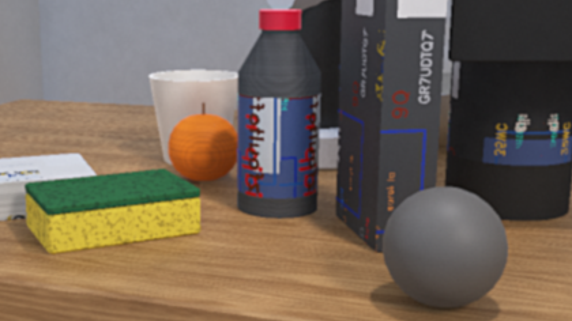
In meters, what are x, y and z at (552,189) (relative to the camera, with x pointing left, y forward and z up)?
(-0.184, 0.594, -0.020)

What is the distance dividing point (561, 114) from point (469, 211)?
0.672ft

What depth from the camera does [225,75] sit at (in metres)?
0.780

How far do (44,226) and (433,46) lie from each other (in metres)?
0.261

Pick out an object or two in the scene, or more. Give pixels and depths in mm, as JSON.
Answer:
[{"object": "ball", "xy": [444, 246], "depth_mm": 405}, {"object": "bottle", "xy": [278, 121], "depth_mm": 571}, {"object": "sponge", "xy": [112, 210], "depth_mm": 511}]

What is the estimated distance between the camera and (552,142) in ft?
1.919

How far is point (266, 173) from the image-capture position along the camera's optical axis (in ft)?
1.902

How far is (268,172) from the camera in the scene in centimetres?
57.9

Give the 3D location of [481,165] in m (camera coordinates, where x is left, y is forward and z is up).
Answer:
(-0.136, 0.595, -0.003)

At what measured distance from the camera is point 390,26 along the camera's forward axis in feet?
1.601

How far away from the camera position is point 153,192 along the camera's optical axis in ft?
1.732

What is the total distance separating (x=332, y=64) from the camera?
0.728 meters

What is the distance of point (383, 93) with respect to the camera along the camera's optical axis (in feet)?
1.627
